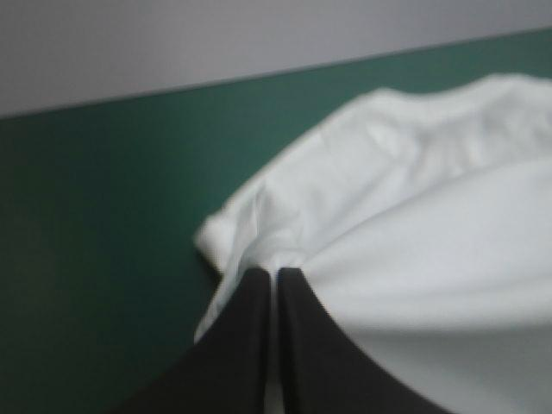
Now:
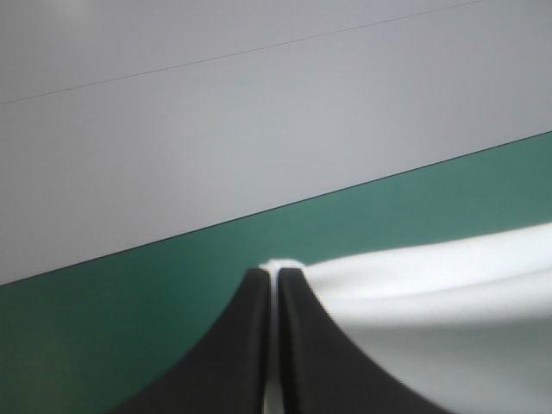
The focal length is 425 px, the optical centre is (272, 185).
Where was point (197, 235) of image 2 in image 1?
[177, 94]
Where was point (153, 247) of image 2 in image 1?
[123, 102]
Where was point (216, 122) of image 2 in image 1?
out of view
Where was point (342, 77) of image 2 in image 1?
out of view
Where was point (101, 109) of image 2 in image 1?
out of view
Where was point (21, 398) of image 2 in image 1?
out of view
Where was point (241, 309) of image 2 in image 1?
on the gripper
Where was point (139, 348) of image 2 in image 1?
[100, 209]
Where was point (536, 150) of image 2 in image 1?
out of view
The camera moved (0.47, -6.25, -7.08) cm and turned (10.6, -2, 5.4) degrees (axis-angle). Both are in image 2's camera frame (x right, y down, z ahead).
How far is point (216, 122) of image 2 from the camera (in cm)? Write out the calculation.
Match in image 1: out of view, so can't triangulate
Depth by eye ≈ 60.0 cm
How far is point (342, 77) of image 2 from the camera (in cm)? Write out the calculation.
Match in image 1: out of view, so can't triangulate
Depth by eye ≈ 65.3 cm
